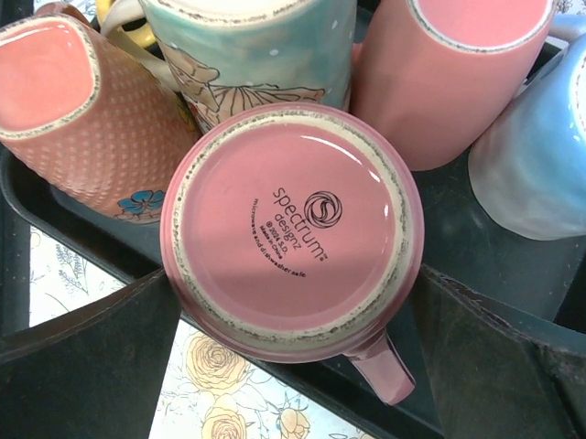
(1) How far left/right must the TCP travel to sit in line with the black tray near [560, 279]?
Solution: About 15.5cm right.
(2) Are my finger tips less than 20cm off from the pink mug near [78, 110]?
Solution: Yes.
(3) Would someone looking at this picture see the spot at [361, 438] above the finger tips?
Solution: No.
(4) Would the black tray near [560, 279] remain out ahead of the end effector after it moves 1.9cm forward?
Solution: Yes.
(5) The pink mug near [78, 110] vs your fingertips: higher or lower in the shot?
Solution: The pink mug near [78, 110] is higher in the shot.
